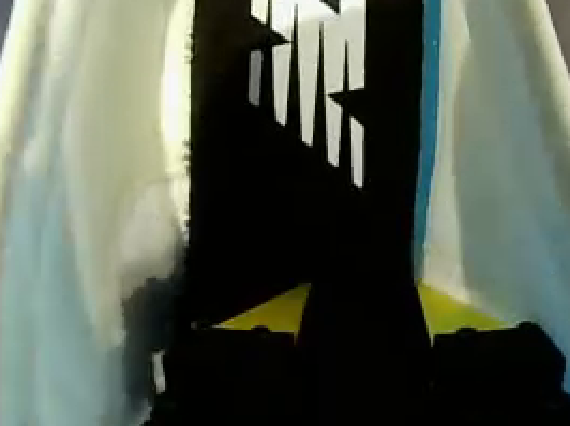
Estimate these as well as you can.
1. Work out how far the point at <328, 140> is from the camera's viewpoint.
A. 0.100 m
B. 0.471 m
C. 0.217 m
A
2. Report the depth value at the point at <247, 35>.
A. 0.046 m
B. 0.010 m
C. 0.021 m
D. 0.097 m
D
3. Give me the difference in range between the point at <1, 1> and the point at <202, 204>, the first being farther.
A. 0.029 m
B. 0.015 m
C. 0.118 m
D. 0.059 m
A
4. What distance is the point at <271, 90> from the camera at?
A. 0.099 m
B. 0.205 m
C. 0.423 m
A
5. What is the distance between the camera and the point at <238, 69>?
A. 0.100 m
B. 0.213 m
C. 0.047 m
A
